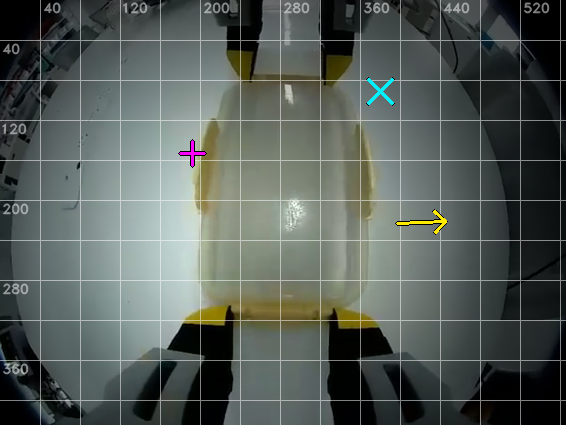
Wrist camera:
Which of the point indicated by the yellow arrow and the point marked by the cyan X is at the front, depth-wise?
point indicated by the yellow arrow
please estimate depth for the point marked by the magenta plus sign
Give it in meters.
0.14
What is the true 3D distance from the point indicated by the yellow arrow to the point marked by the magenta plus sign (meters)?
0.23
